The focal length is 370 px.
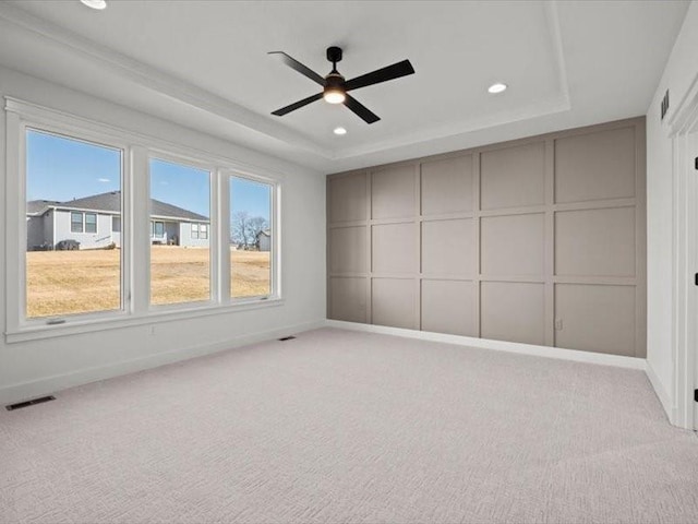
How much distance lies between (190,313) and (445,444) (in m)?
3.37

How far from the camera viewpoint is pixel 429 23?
106 inches

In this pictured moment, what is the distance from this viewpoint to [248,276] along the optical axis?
5410mm

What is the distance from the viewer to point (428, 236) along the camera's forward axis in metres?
5.54

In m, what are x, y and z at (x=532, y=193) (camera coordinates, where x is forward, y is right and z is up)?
(4.68, 2.35, 0.87)

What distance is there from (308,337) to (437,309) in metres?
2.02

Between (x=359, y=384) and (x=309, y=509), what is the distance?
178 centimetres

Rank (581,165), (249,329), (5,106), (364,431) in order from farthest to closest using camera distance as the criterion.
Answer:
1. (249,329)
2. (581,165)
3. (5,106)
4. (364,431)

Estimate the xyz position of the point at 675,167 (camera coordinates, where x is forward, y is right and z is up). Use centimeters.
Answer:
(274, 244, 71)

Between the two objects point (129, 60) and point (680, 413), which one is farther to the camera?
point (129, 60)

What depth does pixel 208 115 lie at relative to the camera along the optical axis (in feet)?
13.0

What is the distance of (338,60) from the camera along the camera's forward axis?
120 inches

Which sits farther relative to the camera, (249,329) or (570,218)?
(249,329)

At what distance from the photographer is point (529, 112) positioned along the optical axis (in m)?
4.09

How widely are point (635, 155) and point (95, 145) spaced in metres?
5.76

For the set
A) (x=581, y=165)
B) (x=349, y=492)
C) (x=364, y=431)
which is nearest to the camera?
(x=349, y=492)

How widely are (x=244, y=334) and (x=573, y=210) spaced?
4.53 metres

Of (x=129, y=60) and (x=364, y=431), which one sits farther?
(x=129, y=60)

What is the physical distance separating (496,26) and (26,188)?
13.6 feet

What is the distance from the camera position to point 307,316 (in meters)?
6.29

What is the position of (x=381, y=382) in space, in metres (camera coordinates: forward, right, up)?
(3.59, 0.32, -1.18)

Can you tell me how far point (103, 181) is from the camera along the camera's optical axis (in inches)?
151

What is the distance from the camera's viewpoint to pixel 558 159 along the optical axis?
4.49 m
